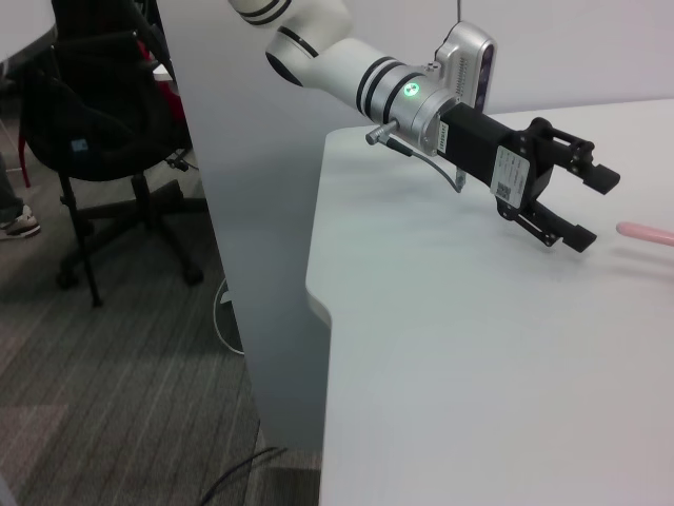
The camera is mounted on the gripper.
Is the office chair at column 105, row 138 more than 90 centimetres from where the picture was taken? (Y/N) Y
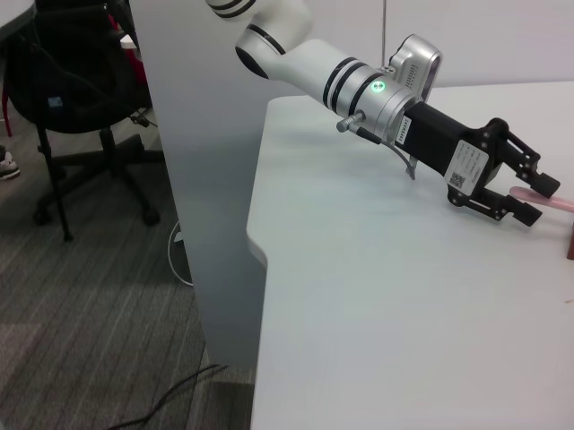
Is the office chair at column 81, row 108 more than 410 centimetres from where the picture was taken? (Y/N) N
